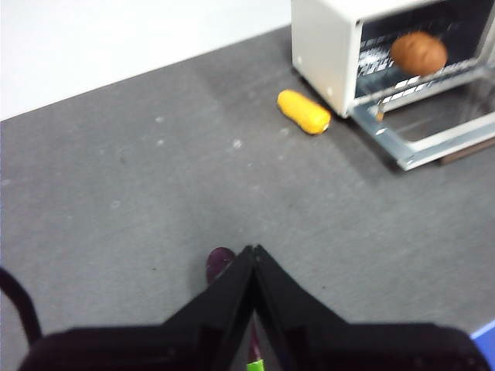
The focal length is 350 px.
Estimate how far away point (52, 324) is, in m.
0.457
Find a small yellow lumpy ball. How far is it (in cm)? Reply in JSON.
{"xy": [305, 112], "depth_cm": 61.3}
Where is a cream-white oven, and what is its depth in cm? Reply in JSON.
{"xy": [324, 46], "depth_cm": 57.7}
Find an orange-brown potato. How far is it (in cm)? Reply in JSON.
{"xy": [418, 53], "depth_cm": 53.4}
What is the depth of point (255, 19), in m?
0.866
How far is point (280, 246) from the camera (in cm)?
48.9
